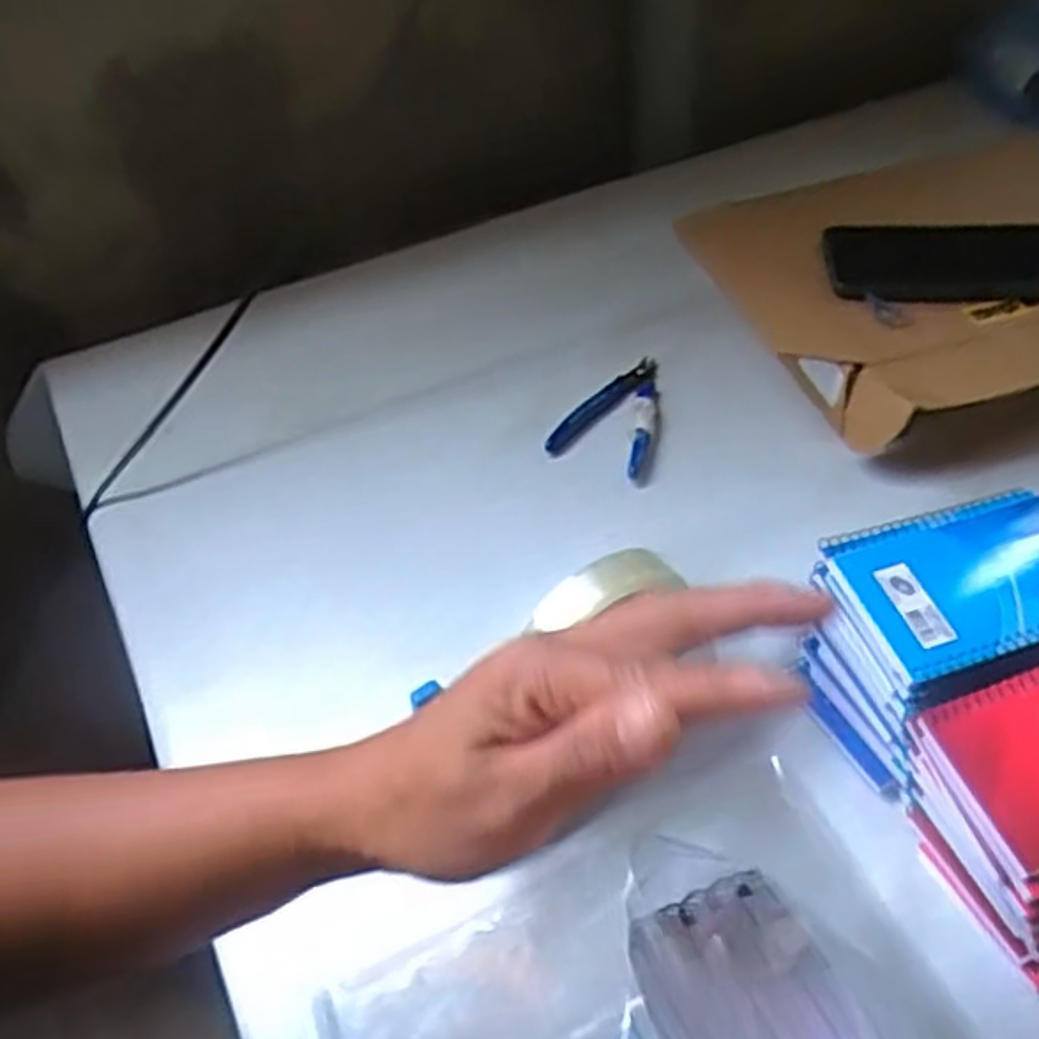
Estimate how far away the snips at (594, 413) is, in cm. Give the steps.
Edges: (642, 359), (642, 485)
True size ≈ 9.0 cm
Size in the image = 485 - 359 = 126 px
Focal length ≈ 990 px
Depth = focal length × true size / size in the image = 990 × 9.0 / 126 = 70.7 cm
